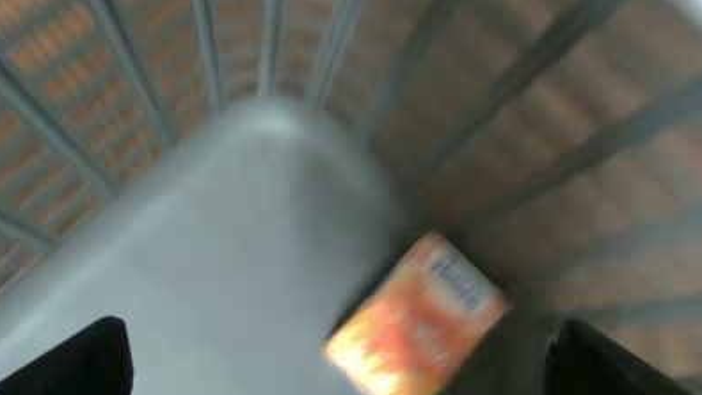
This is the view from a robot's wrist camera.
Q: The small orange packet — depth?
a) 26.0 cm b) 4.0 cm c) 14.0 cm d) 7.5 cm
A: a) 26.0 cm
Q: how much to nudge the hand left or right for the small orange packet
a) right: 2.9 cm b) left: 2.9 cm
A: a) right: 2.9 cm
